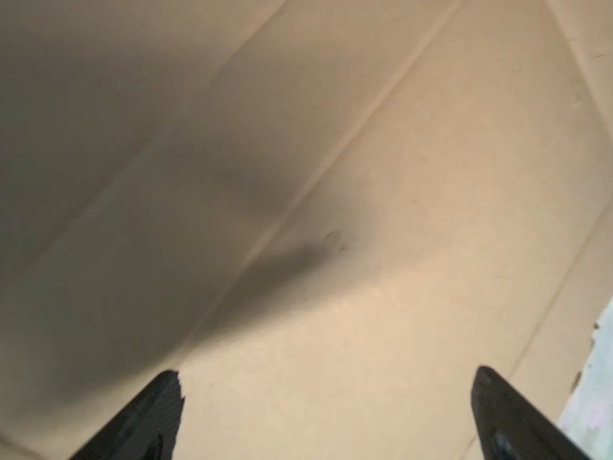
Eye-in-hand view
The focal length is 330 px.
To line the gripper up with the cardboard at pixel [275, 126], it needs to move 0.017 m left.
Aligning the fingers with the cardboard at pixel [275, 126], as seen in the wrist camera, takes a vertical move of 0.051 m up.
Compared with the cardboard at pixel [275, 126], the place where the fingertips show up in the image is lower.
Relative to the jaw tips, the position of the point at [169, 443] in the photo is lower.
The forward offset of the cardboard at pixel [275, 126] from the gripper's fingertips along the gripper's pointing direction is 0.063 m.
